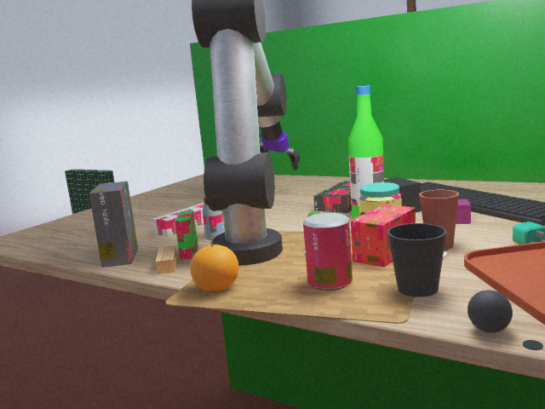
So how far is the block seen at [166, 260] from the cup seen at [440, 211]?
50.9 centimeters
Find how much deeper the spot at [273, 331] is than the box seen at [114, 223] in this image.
102.2 centimeters
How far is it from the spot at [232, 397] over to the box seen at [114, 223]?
139.1 centimeters
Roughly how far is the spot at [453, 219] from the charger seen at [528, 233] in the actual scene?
13.3 centimeters
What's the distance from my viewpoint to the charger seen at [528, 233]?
95.5 centimeters
